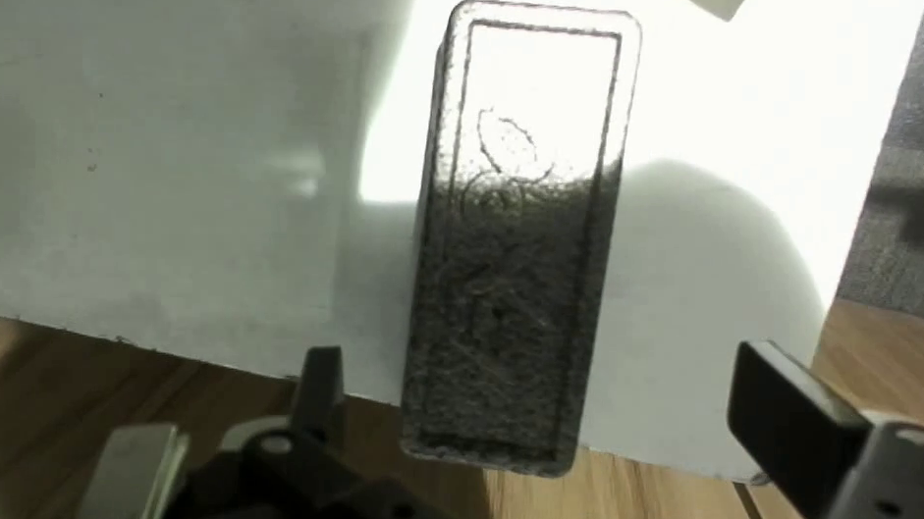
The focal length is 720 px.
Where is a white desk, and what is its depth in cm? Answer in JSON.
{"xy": [128, 190], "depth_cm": 23.3}
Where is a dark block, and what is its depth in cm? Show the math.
Position in the image: (511, 258)
Edges: (479, 466), (545, 5)
Size in the image = √((545 − 479)² + (466 − 5)²) = 466 px
Real size ≈ 13.0 cm
Depth = focal length × real size ÷ size in the image = 720 × 13.0 ÷ 466 = 20.1 cm
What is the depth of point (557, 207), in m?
0.201
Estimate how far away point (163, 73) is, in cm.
22.5
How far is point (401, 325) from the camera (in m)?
0.226
